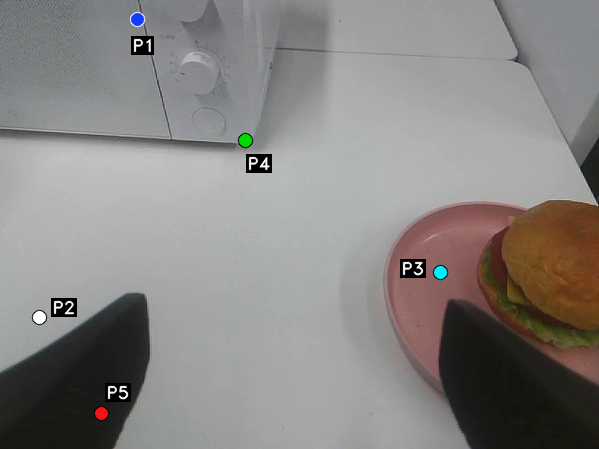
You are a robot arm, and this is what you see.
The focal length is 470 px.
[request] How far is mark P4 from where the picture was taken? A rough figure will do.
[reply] about 21 inches
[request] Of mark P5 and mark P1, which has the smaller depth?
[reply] mark P5
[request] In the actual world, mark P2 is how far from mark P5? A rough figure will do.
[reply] about 14 inches
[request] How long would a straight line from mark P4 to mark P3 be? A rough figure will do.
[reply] about 10 inches
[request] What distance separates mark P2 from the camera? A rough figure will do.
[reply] about 16 inches
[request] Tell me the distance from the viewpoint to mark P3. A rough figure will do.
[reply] about 16 inches
